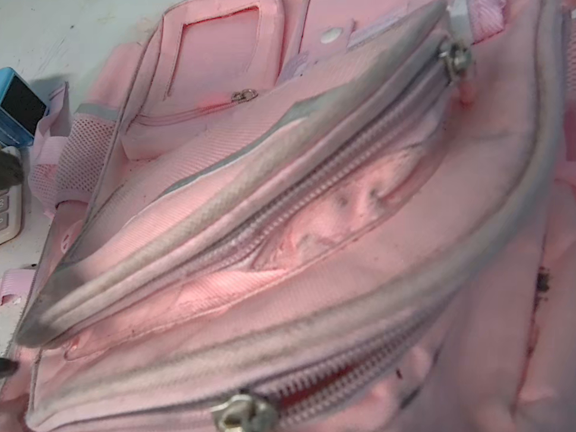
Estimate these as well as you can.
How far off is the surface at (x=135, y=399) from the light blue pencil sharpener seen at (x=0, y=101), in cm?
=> 41.9 centimeters
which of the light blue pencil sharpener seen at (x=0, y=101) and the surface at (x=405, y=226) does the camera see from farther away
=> the light blue pencil sharpener seen at (x=0, y=101)
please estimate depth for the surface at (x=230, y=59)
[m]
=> 0.319 meters
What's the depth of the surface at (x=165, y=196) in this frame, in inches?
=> 5.0 inches
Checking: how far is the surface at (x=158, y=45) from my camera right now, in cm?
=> 34.3 centimeters
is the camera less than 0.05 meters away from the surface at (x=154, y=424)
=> nope
